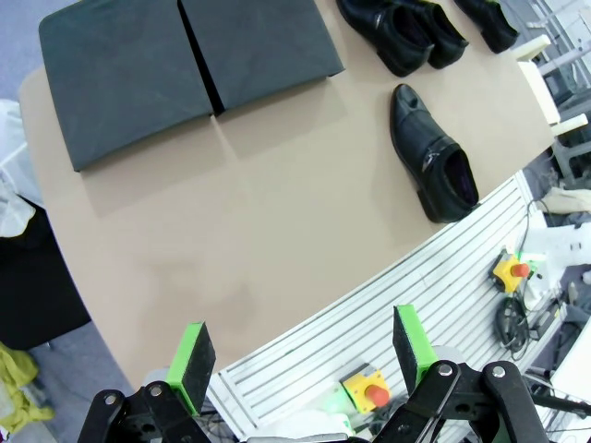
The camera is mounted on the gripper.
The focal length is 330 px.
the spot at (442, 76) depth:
65.2 cm.
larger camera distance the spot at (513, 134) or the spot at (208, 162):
The spot at (513, 134).
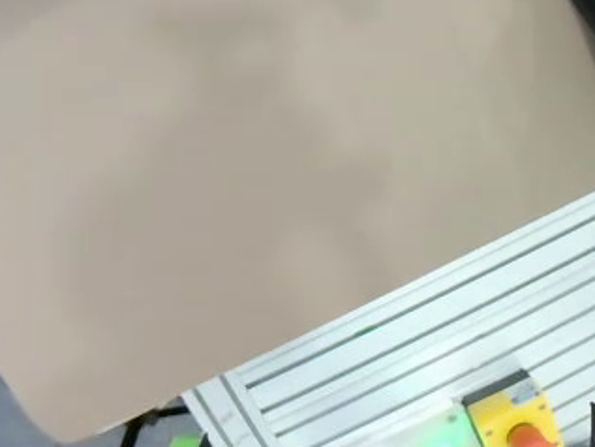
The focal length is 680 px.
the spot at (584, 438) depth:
67.9 cm.
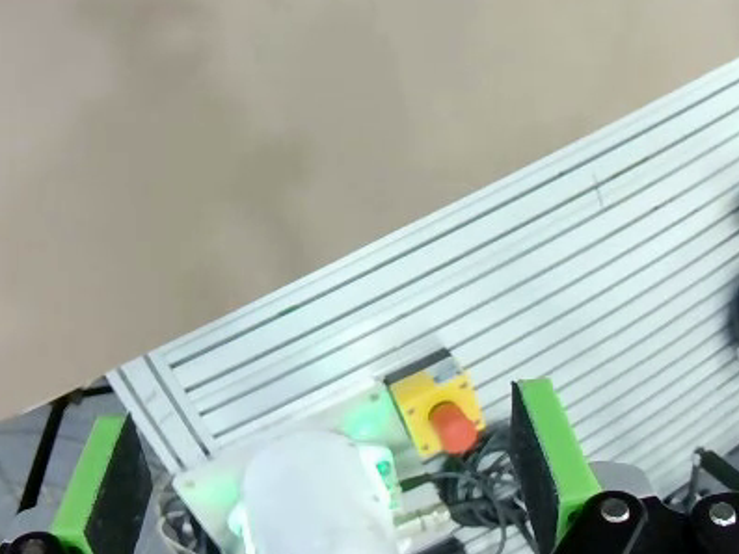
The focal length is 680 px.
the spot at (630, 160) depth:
68.4 cm.
